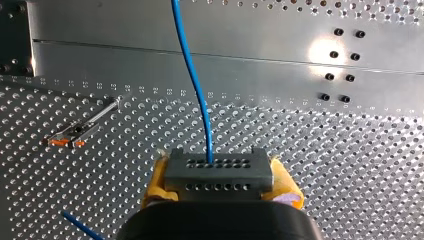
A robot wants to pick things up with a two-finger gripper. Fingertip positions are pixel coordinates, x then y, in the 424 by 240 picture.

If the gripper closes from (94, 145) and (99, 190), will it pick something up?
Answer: No

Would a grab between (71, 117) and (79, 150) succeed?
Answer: Yes

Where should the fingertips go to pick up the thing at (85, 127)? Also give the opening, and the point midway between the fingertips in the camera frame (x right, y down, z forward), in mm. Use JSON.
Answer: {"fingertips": [[73, 108], [76, 157]], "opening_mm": 54, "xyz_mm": [-144, 5, 315]}

